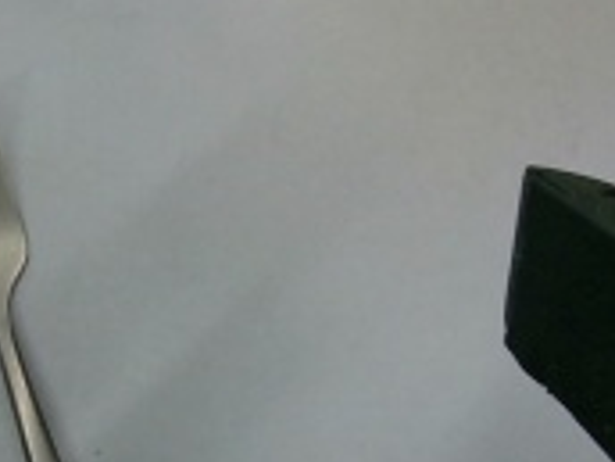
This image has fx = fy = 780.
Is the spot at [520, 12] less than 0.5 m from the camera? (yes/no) yes
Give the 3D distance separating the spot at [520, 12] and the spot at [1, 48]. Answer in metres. 0.148 m
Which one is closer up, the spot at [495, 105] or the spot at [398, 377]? the spot at [398, 377]
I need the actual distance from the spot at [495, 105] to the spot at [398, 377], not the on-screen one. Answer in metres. 0.080 m
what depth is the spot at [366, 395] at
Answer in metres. 0.187 m
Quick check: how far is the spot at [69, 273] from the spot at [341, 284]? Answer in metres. 0.066 m
